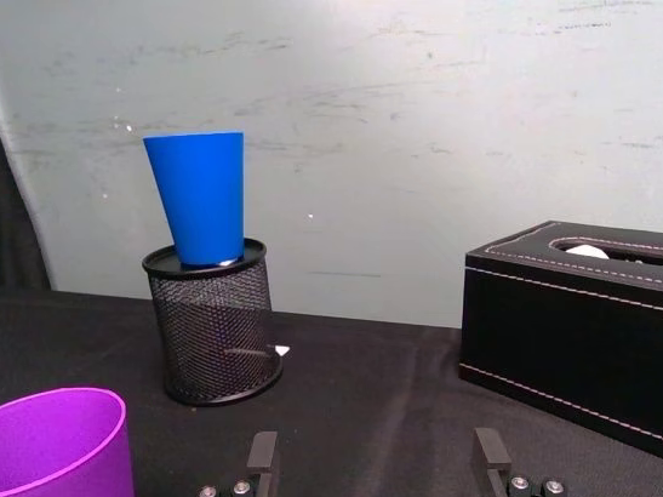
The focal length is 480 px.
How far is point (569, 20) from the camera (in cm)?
53.8
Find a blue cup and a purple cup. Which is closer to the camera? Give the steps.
Blue cup: at (198, 166), depth ≈ 28.8 cm
Purple cup: at (44, 493), depth ≈ 14.8 cm
Comparison: 14.8 < 28.8
Answer: purple cup
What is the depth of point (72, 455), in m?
0.206
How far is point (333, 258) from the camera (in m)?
0.756
